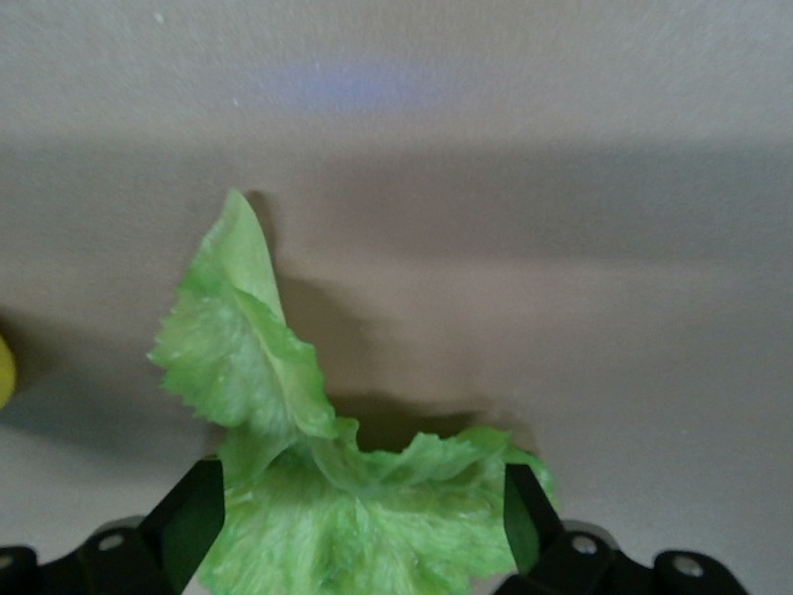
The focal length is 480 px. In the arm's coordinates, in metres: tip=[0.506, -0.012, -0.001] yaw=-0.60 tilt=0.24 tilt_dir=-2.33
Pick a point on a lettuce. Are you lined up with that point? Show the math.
Lettuce: pixel (328, 517)
Spot straight below the gripper: (367, 474)
Error right in the image ~ -0.014 m
Error up in the image ~ -0.015 m
Image right, in the arm's axes = (cos(yaw), sin(yaw)) = (cos(-0.60), sin(-0.60)) = (0.825, -0.565)
Image up, in the arm's axes = (-sin(yaw), cos(yaw)) = (0.565, 0.825)
Move = error right * image right + error up * image up = -0.014 * (0.825, -0.565) + (-0.015) * (0.565, 0.825) = (-0.020, -0.004) m
Target = tip + move = (0.506, -0.012) + (-0.020, -0.004) = (0.486, -0.016) m
Distance to move = sqrt((-0.020)**2 + (-0.004)**2) = 0.02040 m
Lined up (within 0.02 m)? 0.02040 >= 0.02, so no
